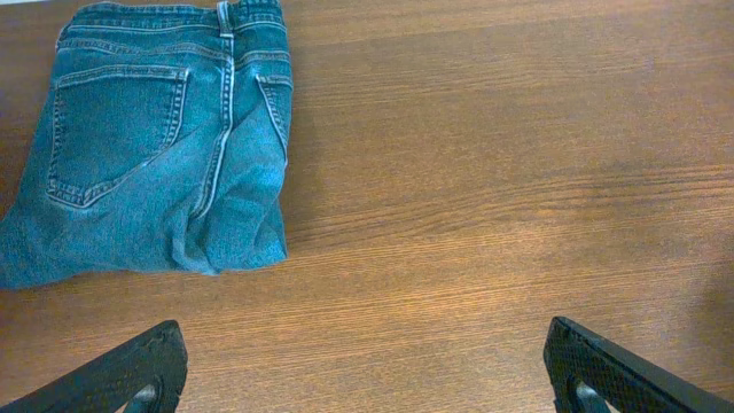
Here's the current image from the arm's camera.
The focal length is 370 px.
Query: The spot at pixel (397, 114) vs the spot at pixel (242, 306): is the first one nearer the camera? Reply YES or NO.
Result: NO
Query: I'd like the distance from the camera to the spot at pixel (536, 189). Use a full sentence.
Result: Measured from the camera, the spot at pixel (536, 189) is 15.2 inches away.
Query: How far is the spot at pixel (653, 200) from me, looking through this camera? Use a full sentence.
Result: Relative to the camera, the spot at pixel (653, 200) sits at a depth of 15.0 inches.
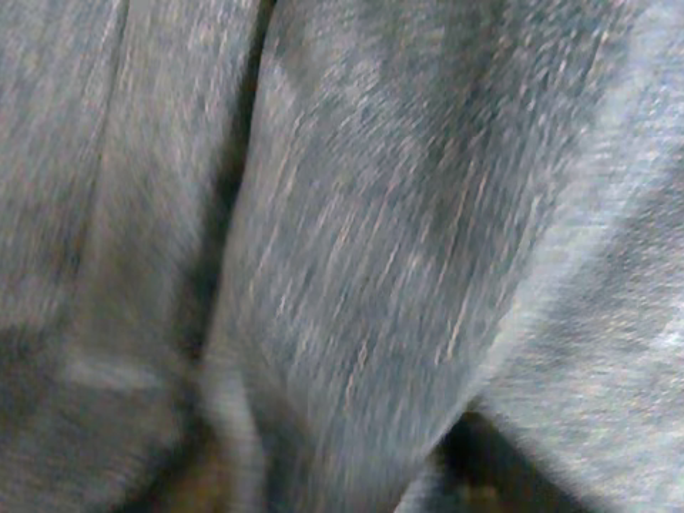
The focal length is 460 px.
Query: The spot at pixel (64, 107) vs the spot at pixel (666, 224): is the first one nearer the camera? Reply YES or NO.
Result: NO
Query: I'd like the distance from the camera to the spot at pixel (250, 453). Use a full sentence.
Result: Measured from the camera, the spot at pixel (250, 453) is 3.4 inches away.
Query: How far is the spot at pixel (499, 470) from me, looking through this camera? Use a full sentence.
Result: Relative to the camera, the spot at pixel (499, 470) sits at a depth of 2.5 inches.
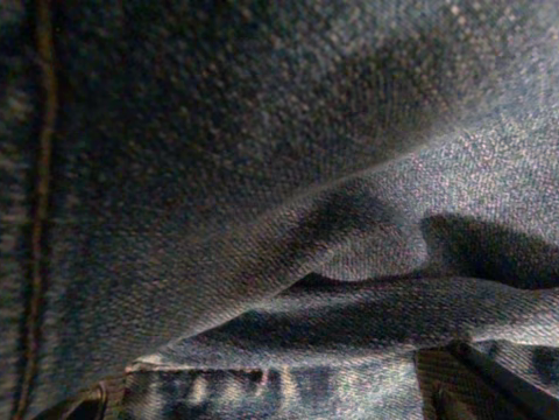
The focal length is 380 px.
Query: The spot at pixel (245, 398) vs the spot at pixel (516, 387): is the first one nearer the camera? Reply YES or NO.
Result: NO
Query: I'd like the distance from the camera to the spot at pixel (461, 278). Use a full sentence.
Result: Measured from the camera, the spot at pixel (461, 278) is 4.0 inches away.
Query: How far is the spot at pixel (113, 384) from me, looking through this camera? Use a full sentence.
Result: Relative to the camera, the spot at pixel (113, 384) sits at a depth of 3.4 inches.
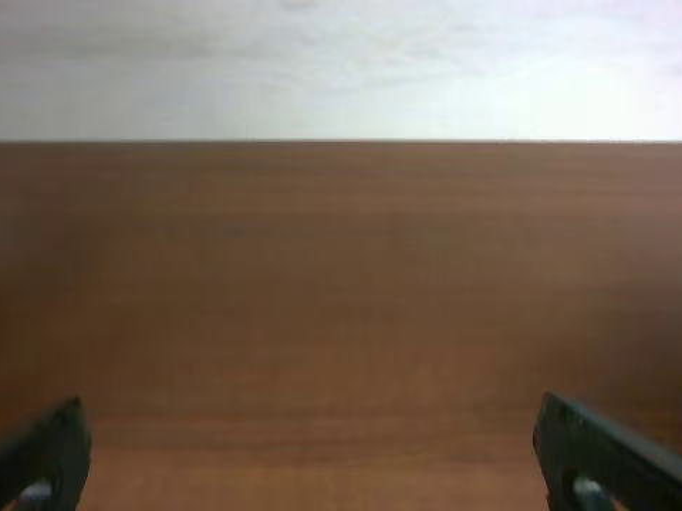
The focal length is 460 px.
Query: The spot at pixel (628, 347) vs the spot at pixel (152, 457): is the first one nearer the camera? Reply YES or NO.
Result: NO
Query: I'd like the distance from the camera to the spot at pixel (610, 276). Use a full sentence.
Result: Measured from the camera, the spot at pixel (610, 276) is 18.2 inches away.
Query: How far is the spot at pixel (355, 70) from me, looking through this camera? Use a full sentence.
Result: Relative to the camera, the spot at pixel (355, 70) sits at a depth of 21.9 inches.
